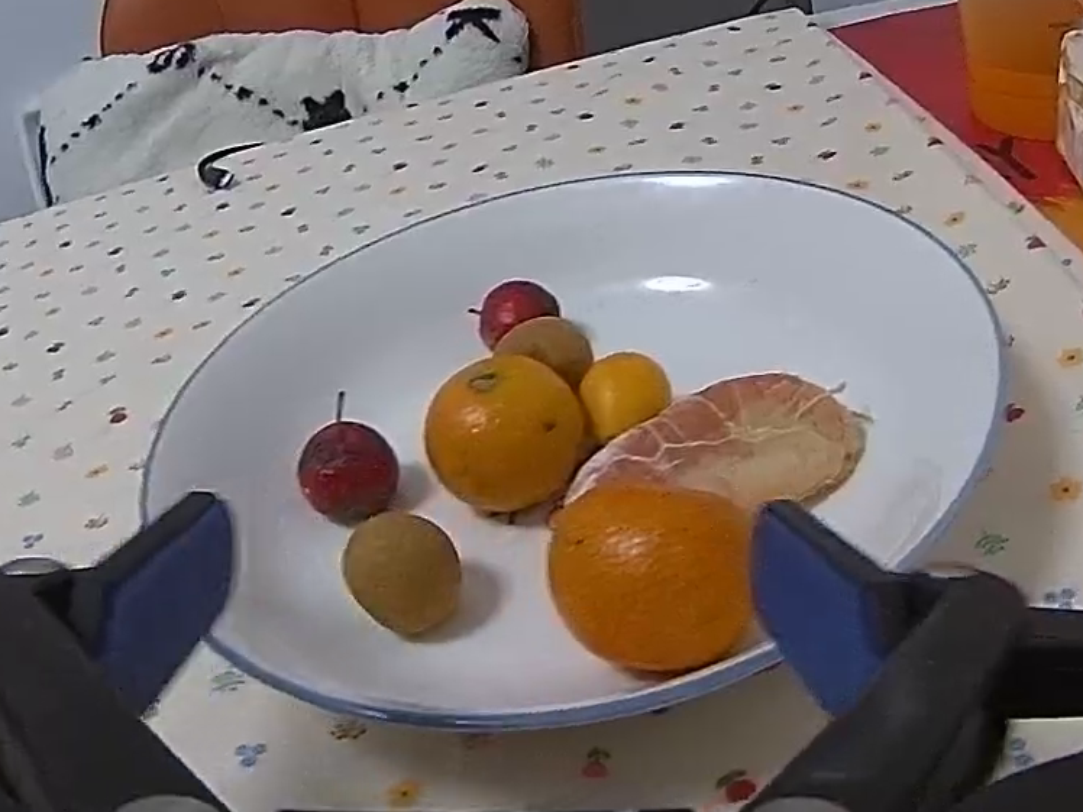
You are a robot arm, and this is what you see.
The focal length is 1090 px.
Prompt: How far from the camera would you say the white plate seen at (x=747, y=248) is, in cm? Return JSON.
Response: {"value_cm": 30.7}

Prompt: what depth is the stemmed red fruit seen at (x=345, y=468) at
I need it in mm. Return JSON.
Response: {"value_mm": 263}

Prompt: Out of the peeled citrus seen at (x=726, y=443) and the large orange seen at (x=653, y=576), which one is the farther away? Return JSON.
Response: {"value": "peeled citrus"}

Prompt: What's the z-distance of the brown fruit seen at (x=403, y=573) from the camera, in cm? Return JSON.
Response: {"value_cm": 22.4}

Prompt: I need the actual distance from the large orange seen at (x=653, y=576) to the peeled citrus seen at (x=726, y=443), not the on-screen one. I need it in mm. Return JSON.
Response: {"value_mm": 58}

